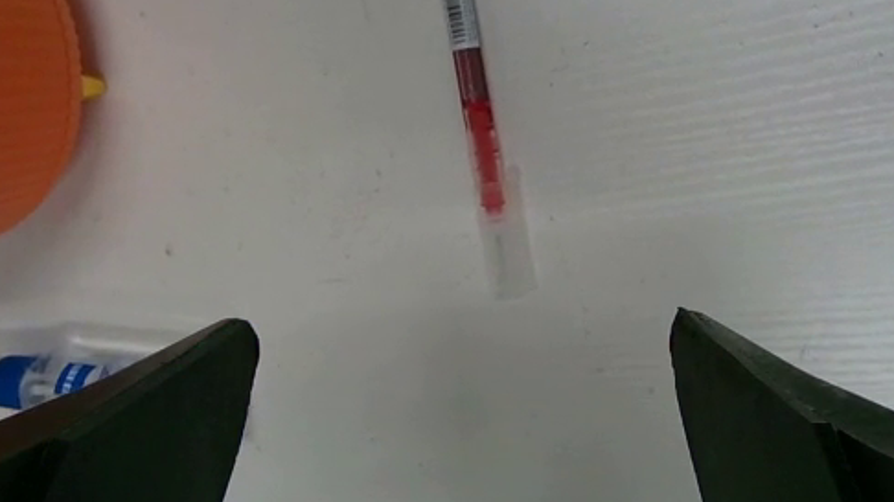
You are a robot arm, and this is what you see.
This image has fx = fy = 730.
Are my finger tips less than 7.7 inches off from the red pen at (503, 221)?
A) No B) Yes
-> B
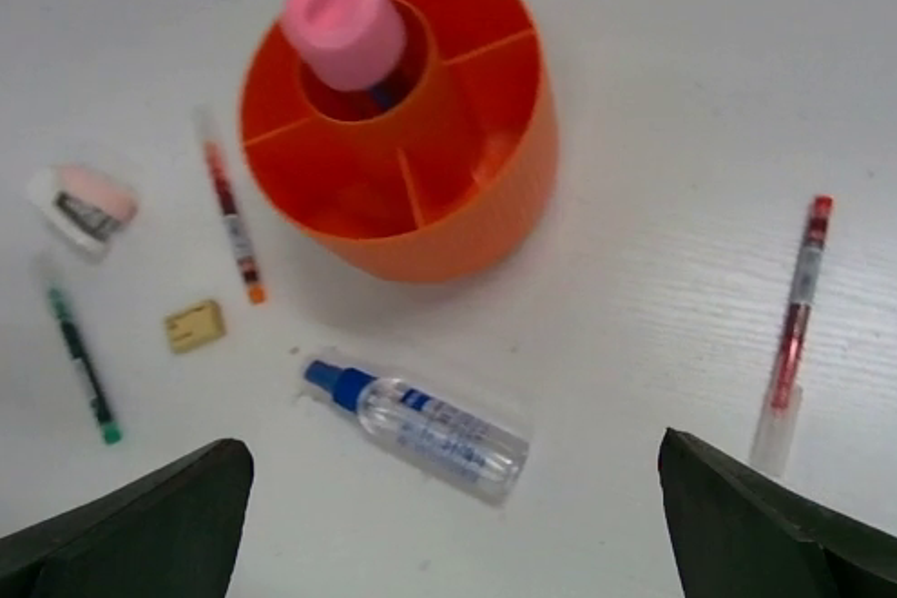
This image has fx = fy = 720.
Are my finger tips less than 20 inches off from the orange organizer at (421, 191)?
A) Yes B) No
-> A
